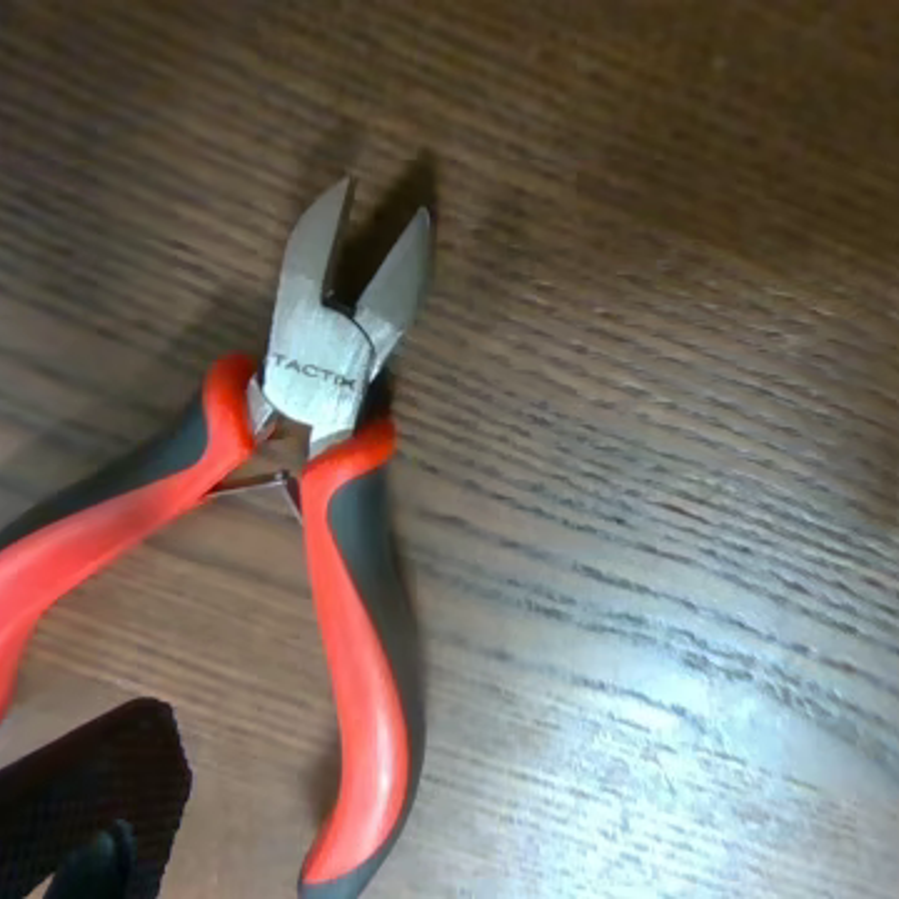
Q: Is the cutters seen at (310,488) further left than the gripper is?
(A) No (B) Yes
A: (B) Yes
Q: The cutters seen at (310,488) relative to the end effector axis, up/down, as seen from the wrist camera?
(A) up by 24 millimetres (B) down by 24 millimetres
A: (A) up by 24 millimetres
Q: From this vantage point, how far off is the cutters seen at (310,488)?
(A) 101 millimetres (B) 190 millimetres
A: (A) 101 millimetres
